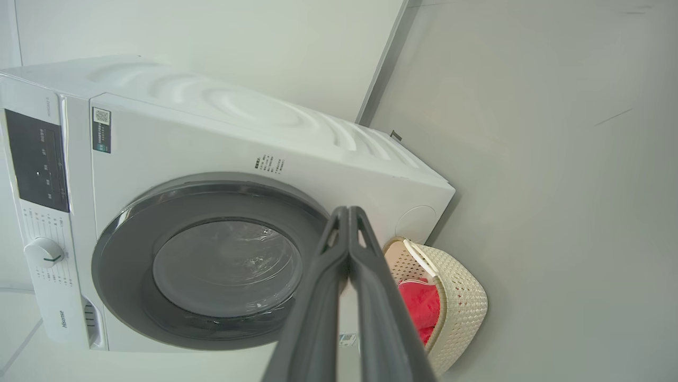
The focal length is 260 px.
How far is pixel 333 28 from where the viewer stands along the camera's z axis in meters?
0.791

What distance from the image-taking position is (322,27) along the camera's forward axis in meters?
0.784

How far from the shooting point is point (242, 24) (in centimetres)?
73.6

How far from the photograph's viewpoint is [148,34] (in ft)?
2.257

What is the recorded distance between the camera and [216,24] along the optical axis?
0.715 m

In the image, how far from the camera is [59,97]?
285 millimetres

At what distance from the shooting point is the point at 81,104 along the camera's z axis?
295 mm

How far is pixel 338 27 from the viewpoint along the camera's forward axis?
2.602 ft

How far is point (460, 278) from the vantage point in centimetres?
41.2
